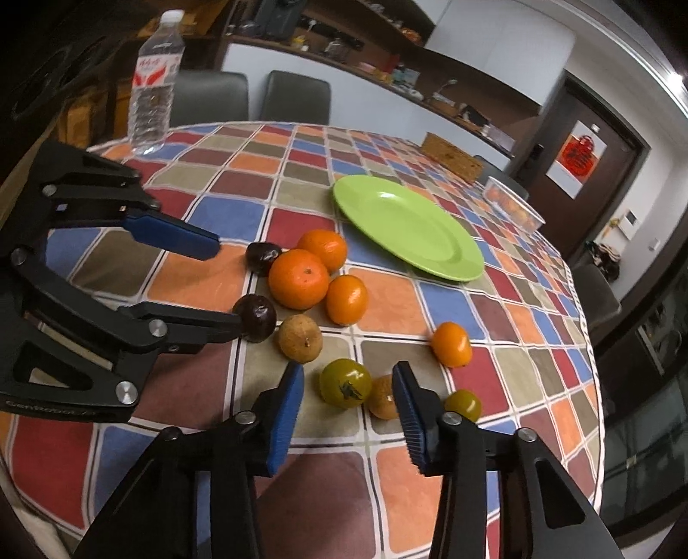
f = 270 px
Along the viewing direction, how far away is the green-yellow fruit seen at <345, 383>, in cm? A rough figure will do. 13 cm
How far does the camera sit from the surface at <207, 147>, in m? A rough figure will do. 0.32 m
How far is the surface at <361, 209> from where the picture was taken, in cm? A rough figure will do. 31 cm
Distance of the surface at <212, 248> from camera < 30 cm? Yep
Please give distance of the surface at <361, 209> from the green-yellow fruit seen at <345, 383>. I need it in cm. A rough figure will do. 23 cm
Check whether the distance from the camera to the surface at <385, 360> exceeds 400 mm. Nope
